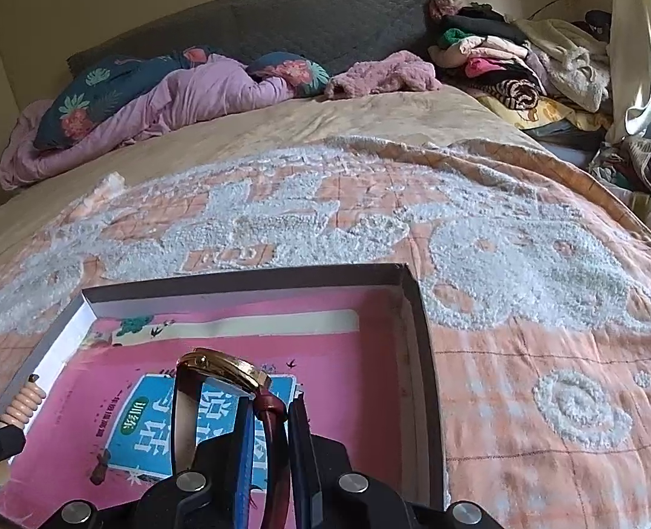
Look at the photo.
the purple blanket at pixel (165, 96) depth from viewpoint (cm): 126.7
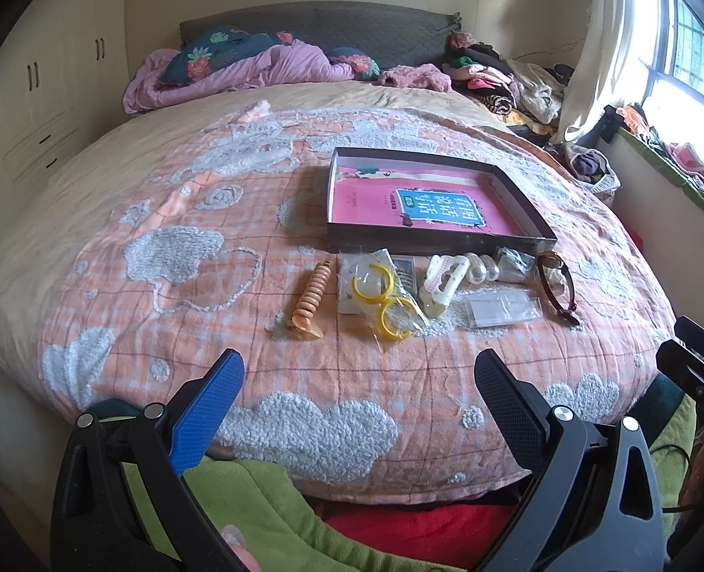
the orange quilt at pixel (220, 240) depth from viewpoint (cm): 30.9
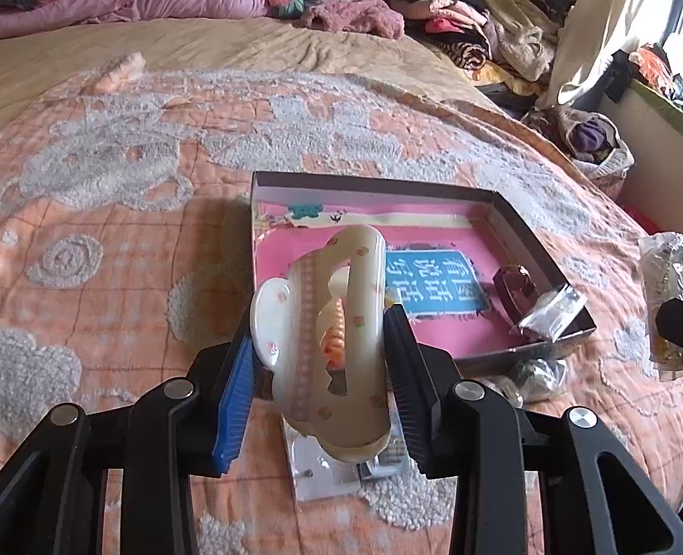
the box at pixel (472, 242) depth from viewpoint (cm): 43.0
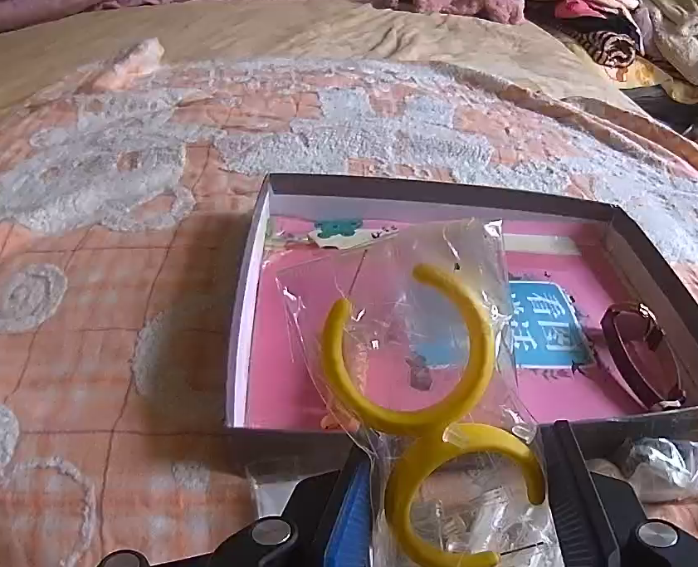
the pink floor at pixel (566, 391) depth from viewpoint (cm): 28.2
